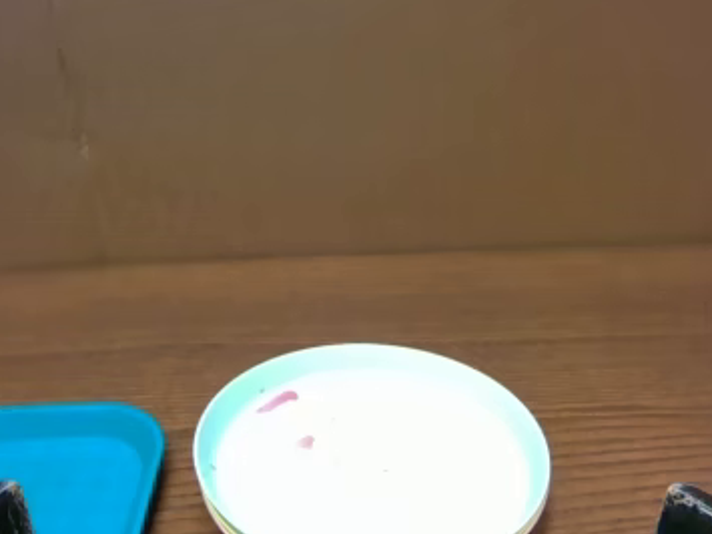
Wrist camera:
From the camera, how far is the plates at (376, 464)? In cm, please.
about 35.1 cm
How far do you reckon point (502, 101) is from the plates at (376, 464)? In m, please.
about 0.362 m
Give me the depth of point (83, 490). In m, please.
about 0.347 m
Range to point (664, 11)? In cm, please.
about 55.3 cm
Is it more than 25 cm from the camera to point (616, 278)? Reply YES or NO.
YES
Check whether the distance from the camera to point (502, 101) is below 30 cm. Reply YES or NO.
NO
